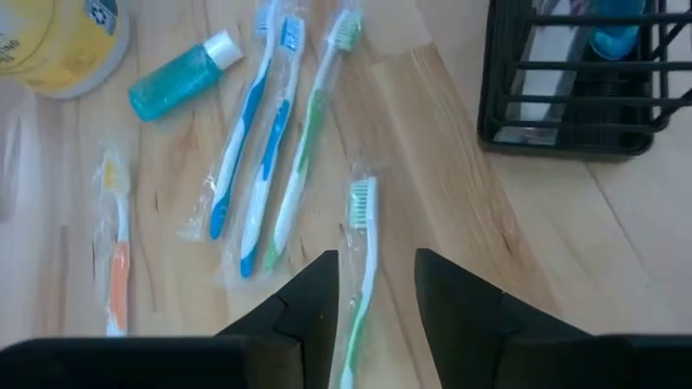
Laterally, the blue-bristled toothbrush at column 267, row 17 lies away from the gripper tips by 0.072 meters to the left.
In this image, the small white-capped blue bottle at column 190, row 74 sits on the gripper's left.
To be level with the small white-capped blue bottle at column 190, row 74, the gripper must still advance 0.175 meters.
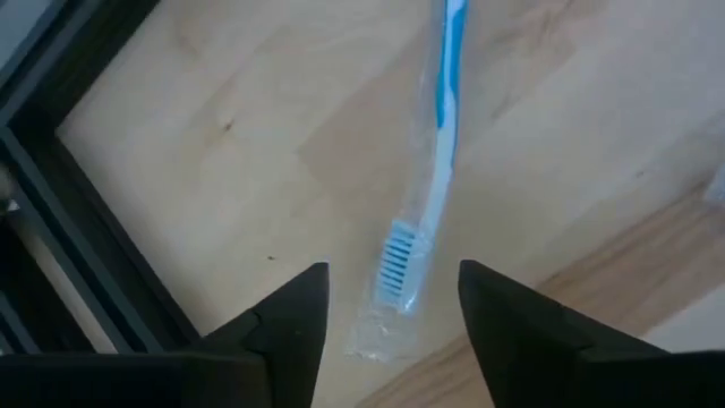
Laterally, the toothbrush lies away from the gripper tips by 0.008 meters to the right.
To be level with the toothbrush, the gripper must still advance 0.032 meters.
